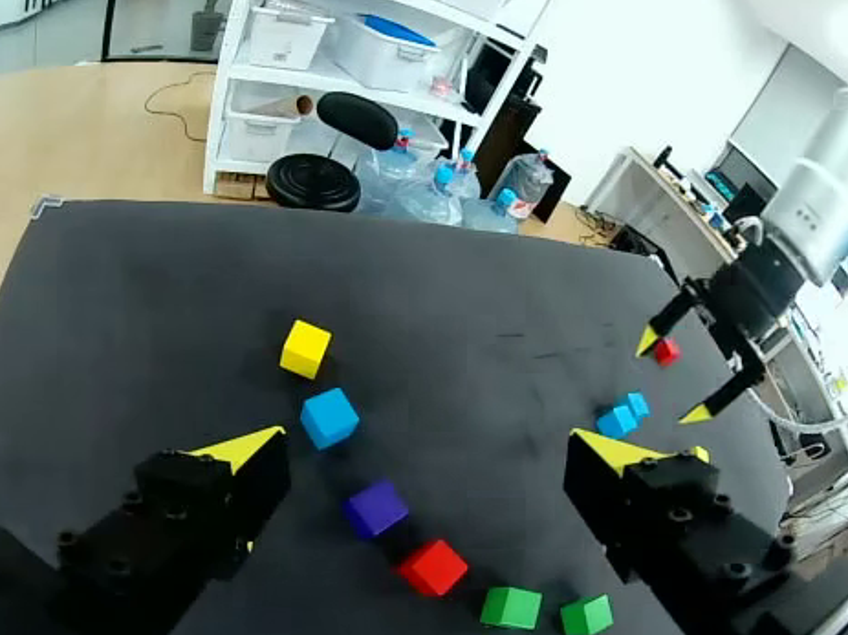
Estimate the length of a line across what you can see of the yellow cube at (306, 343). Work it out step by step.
Physical span ≈ 4.1 cm
Endpoints: (294, 373), (314, 325)
Span in pixels = √((314 - 294)² + (373 - 325)²) = 52 px
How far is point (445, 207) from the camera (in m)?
1.284
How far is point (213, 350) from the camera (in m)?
0.269
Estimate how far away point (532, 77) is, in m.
1.714
